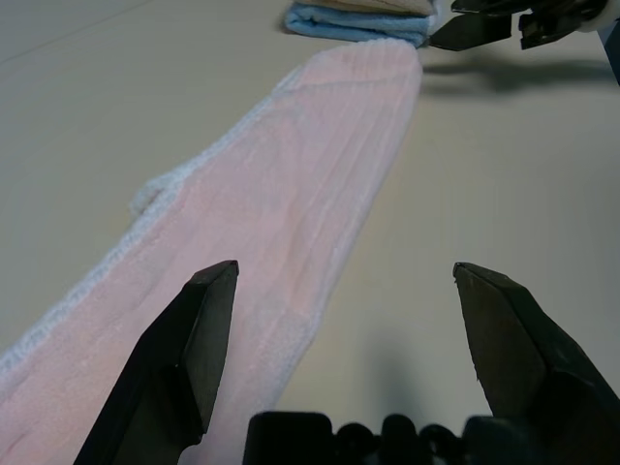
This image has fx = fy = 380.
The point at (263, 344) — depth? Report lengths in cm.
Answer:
Approximately 16.6 centimeters
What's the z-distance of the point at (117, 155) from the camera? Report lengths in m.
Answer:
Approximately 0.268 meters
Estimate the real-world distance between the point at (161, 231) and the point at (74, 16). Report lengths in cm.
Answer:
Approximately 43.2 centimeters
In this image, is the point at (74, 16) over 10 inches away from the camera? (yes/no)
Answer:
Yes
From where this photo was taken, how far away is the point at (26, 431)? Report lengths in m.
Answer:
Approximately 0.144 meters
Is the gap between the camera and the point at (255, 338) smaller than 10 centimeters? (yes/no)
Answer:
No
